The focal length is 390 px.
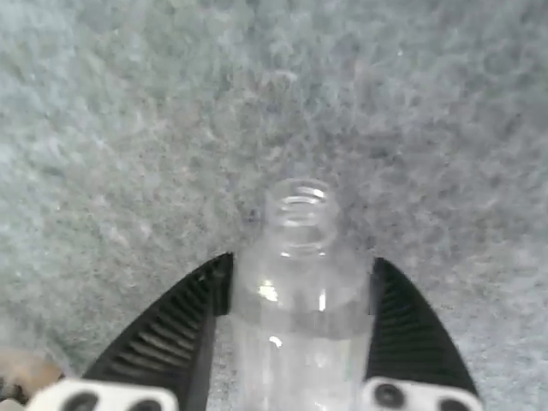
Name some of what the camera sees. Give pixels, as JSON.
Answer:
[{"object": "uncapped bottle", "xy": [300, 223]}]

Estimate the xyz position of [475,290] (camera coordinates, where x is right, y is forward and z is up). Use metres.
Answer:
(0.067, 0.133, -0.029)

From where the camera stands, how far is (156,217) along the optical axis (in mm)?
132

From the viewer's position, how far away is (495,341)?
0.142 metres

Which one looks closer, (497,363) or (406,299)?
(406,299)

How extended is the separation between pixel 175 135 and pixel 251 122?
0.95 inches

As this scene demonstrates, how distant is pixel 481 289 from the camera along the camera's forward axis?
0.132m

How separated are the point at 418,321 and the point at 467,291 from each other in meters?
0.046

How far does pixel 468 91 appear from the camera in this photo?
0.341ft

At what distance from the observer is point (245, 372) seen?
15.2 cm

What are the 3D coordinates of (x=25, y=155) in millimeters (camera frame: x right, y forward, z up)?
(-83, 126, 17)

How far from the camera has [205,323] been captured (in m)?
0.101

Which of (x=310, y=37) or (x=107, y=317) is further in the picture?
(x=107, y=317)

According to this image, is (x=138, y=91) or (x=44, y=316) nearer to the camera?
(x=138, y=91)

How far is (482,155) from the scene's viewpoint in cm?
11.1

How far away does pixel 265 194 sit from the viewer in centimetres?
12.4

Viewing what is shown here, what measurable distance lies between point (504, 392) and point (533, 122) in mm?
110
